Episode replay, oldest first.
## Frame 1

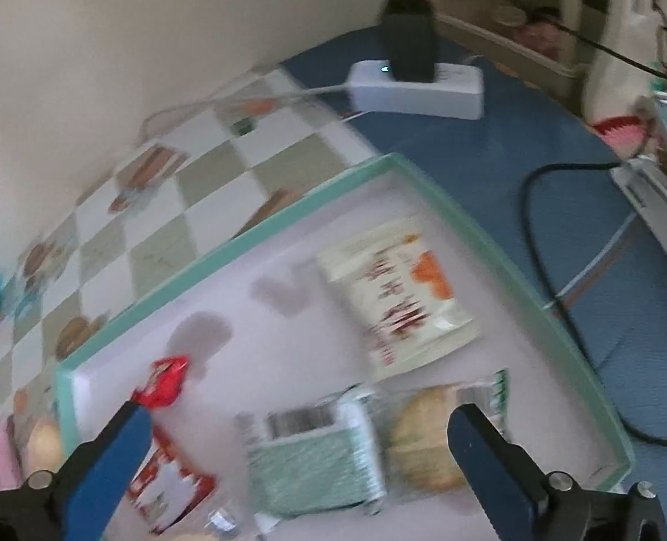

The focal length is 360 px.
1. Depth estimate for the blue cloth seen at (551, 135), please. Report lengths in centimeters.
24.1cm
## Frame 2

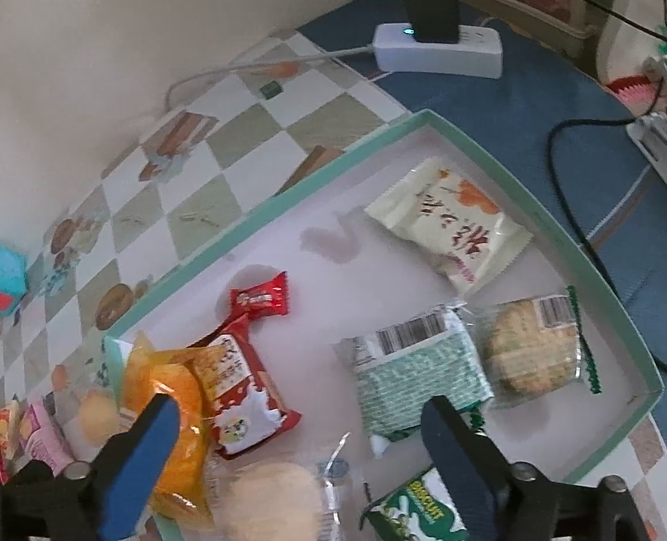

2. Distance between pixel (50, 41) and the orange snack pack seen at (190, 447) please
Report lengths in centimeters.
40.0cm
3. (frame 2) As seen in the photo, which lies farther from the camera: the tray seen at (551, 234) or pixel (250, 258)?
Pixel (250, 258)
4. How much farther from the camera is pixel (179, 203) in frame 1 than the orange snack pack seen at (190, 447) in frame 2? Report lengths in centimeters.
13.1cm
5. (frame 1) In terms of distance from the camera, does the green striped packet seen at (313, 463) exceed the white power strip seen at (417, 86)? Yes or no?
No
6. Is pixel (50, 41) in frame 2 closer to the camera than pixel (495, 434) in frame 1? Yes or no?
No
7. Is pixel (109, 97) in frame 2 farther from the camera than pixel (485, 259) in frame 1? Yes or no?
Yes
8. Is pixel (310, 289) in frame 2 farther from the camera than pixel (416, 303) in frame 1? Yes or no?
Yes
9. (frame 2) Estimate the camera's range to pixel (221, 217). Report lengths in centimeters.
27.0cm
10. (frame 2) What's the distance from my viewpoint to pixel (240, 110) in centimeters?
32.1cm
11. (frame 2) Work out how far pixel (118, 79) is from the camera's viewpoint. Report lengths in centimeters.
30.1cm
